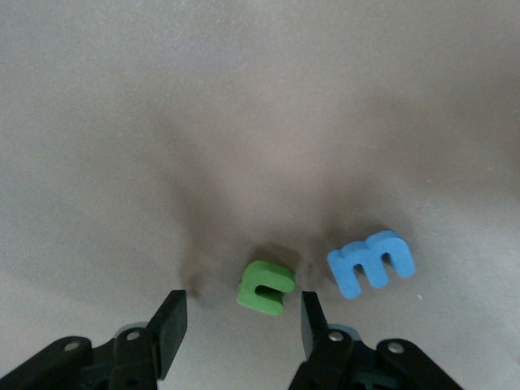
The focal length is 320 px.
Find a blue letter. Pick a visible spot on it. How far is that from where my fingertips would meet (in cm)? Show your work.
Where the fingertips would meet: at (242, 317), depth ≈ 16.4 cm
Blue letter: at (372, 263), depth ≈ 14.2 cm
Forward = object depth − fingertip depth = 14.2 − 16.4 = -2.2 cm
Right of the fingertips ≈ 6.0 cm
Down from the fingertips ≈ -3.3 cm
Distance = √(forward² + right² + down²) = √((-2.2)² + 6.0² + (-3.3)²) = 7.2 cm
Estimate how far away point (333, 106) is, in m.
0.127
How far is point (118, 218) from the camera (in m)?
0.143
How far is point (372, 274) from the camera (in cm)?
14.3
